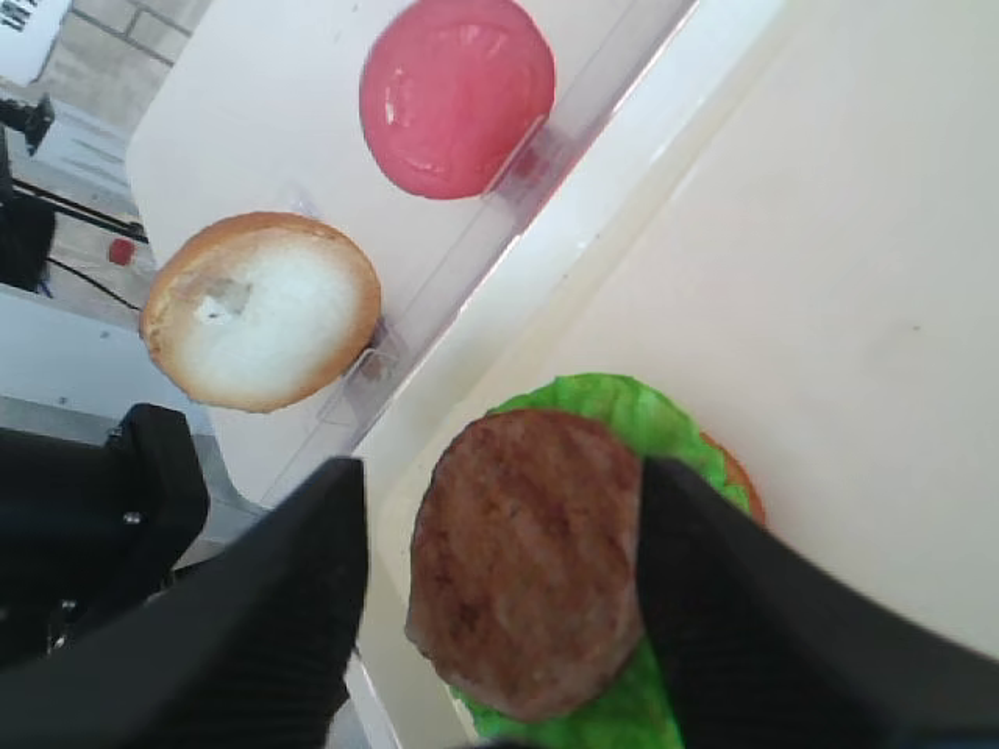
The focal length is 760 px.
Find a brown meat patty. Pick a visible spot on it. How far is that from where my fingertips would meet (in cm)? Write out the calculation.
Where the fingertips would meet: at (501, 506), depth ~ 12.2 cm
Brown meat patty: at (525, 620), depth ~ 21.7 cm
Forward = object depth - fingertip depth = 21.7 - 12.2 = 9.5 cm
Right of the fingertips ~ 0.7 cm
Down from the fingertips ~ 5.1 cm
Straight-line distance = sqrt(forward**2 + right**2 + down**2) = sqrt(9.5**2 + 0.7**2 + 5.1**2) = 10.8 cm
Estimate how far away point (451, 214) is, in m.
0.35
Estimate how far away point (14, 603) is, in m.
0.44
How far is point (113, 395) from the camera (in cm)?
100.6
